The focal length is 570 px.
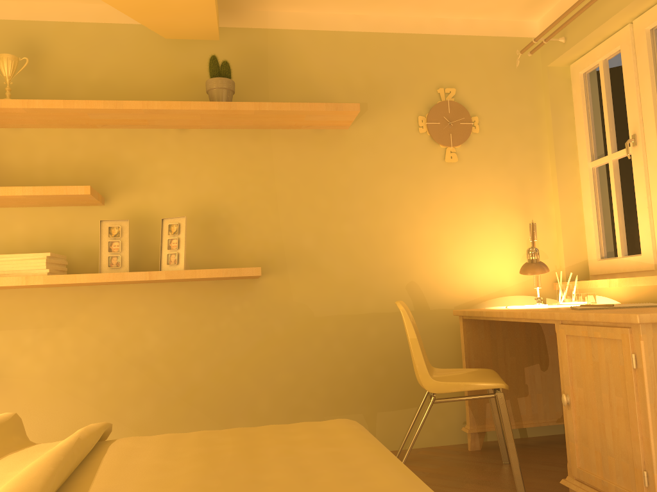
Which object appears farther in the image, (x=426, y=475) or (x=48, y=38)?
(x=48, y=38)

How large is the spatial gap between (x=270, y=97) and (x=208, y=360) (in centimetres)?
143

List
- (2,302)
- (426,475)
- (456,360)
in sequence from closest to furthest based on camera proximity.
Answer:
(426,475) → (2,302) → (456,360)

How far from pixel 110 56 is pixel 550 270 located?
2.67 m

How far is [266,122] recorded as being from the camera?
9.66 ft

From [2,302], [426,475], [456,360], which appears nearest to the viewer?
[426,475]

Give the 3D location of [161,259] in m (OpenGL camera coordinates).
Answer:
(-0.80, -0.06, -2.72)

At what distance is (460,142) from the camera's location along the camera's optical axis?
126 inches

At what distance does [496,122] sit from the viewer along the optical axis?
3286 mm

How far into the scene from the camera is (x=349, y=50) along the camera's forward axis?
10.4 ft

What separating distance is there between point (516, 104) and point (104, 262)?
95.4 inches

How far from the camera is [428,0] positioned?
3.09 meters

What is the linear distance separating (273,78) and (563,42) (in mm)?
1609

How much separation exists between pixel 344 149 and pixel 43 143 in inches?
60.6

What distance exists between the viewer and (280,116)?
2862 millimetres

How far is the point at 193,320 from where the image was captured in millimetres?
2884

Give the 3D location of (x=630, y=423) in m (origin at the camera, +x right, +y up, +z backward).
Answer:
(0.91, -0.54, -1.71)

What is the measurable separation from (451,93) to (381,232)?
0.91 meters

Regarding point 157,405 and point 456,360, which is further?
point 456,360

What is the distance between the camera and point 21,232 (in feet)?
9.15

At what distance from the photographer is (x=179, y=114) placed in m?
2.75

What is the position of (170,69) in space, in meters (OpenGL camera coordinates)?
(-0.83, 0.93, -3.00)
